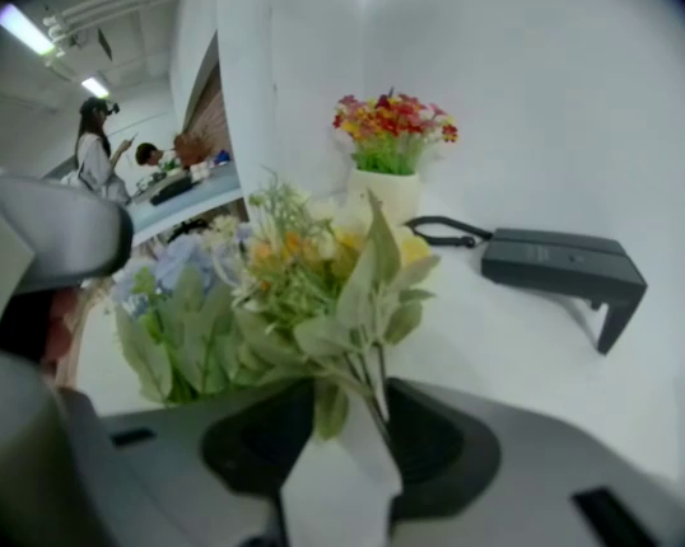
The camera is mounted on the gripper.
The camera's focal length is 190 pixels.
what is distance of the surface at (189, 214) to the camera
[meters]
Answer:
0.593 meters
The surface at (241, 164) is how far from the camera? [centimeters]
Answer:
51.3 centimeters
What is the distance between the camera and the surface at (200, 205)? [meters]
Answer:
0.610 meters
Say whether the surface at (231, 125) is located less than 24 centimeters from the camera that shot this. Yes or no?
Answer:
No
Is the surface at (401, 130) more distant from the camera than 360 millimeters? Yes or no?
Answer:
No
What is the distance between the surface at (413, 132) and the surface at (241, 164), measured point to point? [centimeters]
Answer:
51.9 centimeters
